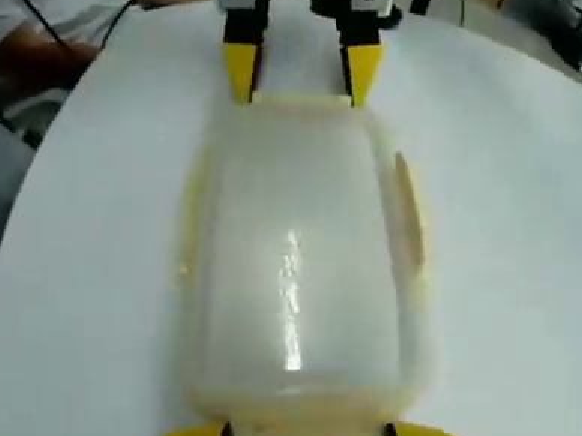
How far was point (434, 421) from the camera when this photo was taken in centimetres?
11.2

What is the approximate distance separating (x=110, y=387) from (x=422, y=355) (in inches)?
5.82

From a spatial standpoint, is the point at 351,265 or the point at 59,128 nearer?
the point at 351,265

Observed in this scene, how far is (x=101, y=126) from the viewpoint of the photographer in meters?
0.20

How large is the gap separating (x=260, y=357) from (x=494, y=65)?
1.305 feet

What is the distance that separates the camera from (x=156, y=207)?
16.2 cm

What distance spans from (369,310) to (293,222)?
0.189 ft

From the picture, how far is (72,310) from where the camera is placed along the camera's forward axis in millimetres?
130

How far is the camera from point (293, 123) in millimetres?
198

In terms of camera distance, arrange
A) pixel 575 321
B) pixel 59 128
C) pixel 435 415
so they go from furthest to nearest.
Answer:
pixel 59 128 → pixel 575 321 → pixel 435 415

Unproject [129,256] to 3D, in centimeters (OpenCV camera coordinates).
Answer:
(-8.3, 1.7, 14.7)

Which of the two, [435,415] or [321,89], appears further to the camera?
[321,89]

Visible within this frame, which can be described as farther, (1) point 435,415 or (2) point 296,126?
(2) point 296,126

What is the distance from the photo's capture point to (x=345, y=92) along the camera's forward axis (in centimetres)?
21.9

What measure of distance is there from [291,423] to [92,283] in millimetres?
120

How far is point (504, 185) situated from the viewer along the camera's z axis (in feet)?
0.62

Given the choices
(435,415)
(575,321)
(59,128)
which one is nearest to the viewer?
(435,415)

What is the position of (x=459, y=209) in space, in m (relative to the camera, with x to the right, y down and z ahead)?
(0.101, -0.009, 0.173)

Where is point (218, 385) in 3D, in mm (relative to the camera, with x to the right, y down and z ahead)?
(-32, 70, 118)

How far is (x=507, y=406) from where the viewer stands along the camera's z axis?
114 millimetres

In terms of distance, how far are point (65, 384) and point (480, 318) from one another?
0.712 ft

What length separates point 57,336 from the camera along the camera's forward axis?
123mm

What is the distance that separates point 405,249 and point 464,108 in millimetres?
159
